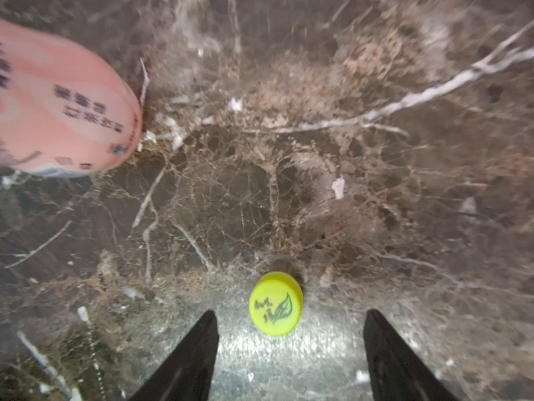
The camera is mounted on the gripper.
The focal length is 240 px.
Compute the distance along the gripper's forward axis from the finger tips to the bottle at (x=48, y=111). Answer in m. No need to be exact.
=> About 0.04 m along the axis.
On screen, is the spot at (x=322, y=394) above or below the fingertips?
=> In the 2D image, the spot at (x=322, y=394) is below the fingertips.
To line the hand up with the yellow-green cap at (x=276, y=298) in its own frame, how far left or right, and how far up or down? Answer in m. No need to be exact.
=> Shift 0.01 m to the left and 0.02 m down.
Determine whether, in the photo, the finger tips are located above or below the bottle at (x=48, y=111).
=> In the photo, the finger tips are below the bottle at (x=48, y=111).
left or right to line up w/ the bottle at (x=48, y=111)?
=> Left, I think.
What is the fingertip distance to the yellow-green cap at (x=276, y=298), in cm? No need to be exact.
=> 4 cm in a straight line.
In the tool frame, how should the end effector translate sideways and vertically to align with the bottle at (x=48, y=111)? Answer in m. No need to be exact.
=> To center the bottle at (x=48, y=111) on the tool axis, the gripper moves 0.10 m to the left and 0.07 m up.
